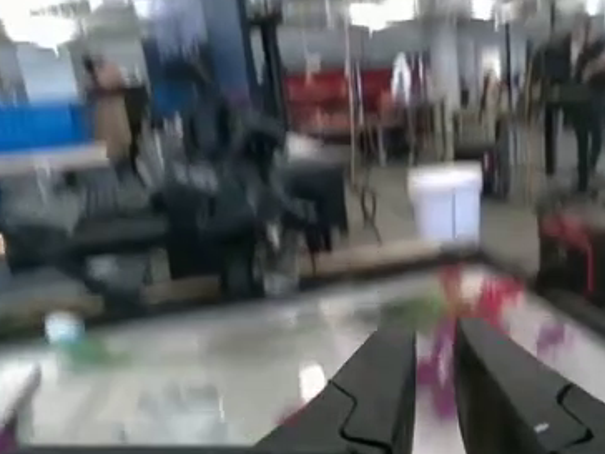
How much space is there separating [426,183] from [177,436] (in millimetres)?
2861

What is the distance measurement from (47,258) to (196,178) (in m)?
0.312

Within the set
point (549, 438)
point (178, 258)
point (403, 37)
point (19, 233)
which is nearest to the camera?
point (549, 438)

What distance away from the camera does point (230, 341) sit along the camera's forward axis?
0.660 meters

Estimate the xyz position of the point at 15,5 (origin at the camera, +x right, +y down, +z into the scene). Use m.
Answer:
(-1.508, -1.179, 3.171)

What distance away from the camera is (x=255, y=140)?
0.628m

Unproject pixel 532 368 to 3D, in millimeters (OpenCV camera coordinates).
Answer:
(34, 21, 74)

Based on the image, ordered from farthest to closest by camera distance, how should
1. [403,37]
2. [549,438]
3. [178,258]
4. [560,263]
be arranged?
[403,37]
[560,263]
[178,258]
[549,438]

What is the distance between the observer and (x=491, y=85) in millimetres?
4394

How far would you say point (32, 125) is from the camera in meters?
2.802

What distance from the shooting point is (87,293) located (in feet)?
2.709

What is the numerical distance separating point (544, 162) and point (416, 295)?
166.33 inches

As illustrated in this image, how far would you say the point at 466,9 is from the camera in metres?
4.294

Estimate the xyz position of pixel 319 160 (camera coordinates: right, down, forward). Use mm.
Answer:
(46, -153, 1258)

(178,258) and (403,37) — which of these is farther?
(403,37)

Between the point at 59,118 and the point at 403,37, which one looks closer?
the point at 59,118

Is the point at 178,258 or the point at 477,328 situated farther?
the point at 178,258

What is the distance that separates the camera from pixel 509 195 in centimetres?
454.9

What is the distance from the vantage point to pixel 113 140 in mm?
2840

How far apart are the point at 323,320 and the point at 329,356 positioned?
10.4 cm

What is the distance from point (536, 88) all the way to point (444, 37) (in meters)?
0.877

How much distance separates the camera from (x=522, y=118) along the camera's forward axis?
4.380 metres

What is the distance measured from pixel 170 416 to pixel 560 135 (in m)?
4.598
